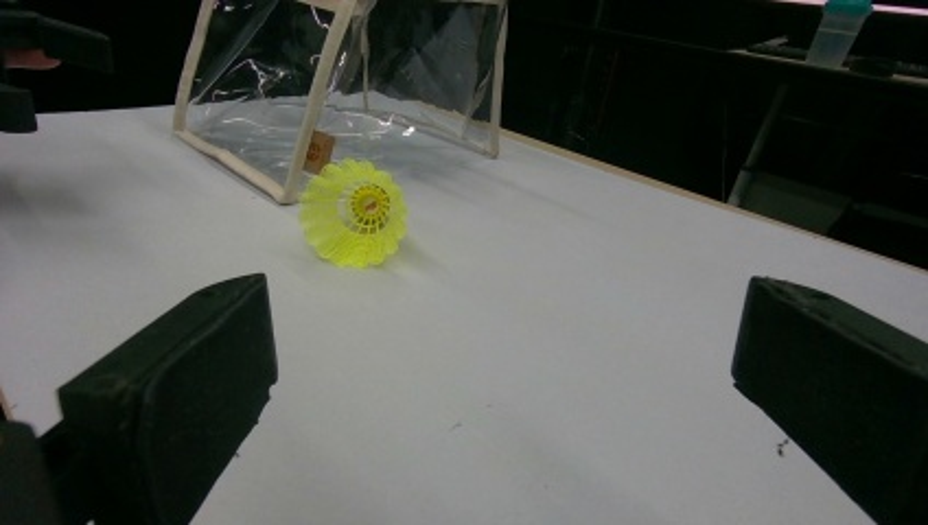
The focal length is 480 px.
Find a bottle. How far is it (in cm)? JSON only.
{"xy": [837, 31], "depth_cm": 98.2}
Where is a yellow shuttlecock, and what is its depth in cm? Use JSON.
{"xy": [355, 213], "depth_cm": 29.1}
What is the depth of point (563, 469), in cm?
18.6
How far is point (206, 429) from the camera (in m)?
0.07
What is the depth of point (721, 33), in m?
1.44
